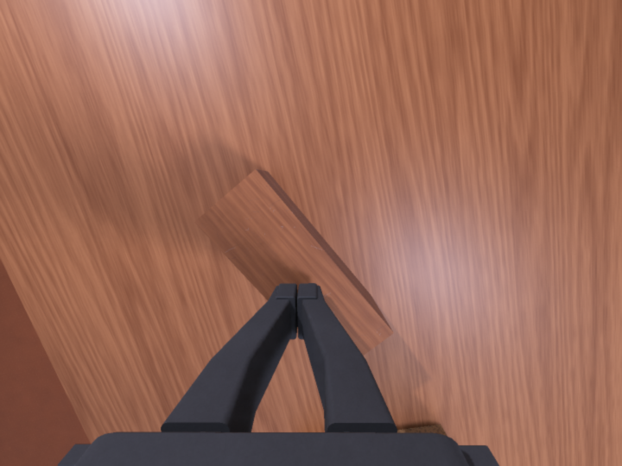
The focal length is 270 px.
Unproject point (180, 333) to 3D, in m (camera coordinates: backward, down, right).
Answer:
(-0.224, 0.083, -0.108)

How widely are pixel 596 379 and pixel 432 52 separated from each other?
321mm

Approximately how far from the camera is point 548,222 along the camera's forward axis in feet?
0.710

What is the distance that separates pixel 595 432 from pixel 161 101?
18.84 inches

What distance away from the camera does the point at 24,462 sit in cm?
118.3

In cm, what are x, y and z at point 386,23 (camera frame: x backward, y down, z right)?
(-18.4, -14.2, 5.1)

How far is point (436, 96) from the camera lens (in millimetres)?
194

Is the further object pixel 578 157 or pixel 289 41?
pixel 578 157

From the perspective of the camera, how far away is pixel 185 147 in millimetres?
195

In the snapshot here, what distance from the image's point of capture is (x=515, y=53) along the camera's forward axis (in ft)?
0.625

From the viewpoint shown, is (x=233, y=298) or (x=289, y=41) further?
(x=233, y=298)

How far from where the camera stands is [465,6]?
183 mm

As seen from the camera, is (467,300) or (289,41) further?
(467,300)

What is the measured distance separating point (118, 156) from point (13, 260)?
11.7 cm

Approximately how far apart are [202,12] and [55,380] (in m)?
1.543

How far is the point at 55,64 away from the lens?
0.181 meters

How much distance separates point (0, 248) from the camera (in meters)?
0.204
